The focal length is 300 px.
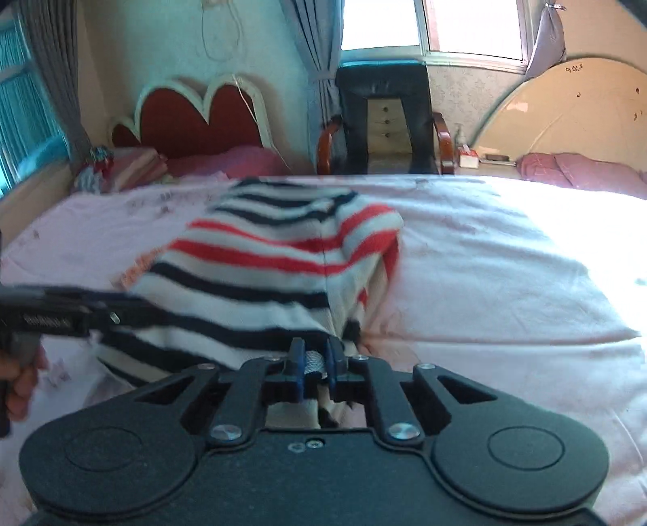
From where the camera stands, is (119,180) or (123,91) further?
(123,91)

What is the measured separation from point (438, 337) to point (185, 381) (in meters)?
0.192

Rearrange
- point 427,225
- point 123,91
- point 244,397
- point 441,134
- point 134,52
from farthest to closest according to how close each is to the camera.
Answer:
point 123,91 > point 134,52 > point 441,134 > point 427,225 > point 244,397

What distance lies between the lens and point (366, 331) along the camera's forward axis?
9.34 inches

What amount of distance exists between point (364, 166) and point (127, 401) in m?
1.398

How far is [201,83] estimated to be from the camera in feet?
4.979

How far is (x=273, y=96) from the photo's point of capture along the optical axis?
149.3 centimetres

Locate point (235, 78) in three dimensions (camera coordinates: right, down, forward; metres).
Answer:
(-0.466, -1.130, 1.410)

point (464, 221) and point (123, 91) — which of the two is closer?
point (464, 221)

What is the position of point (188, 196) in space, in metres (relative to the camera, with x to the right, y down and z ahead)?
(-0.234, -0.145, 0.504)

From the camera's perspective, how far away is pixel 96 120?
1.718 m

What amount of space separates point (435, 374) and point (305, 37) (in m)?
1.566

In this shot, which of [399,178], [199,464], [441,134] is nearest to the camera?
[199,464]

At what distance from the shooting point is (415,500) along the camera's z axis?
3.8 centimetres

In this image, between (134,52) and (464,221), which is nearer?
(464,221)

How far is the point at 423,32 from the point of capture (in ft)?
3.500

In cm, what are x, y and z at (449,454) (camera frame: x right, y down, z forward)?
(2.6, 3.5, 4.7)

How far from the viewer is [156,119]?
5.520ft

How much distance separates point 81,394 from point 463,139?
5.635 feet

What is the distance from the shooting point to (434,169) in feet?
3.946

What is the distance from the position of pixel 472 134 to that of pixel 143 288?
164.9 centimetres

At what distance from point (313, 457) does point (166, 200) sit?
58.4cm

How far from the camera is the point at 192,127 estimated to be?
1.673 meters
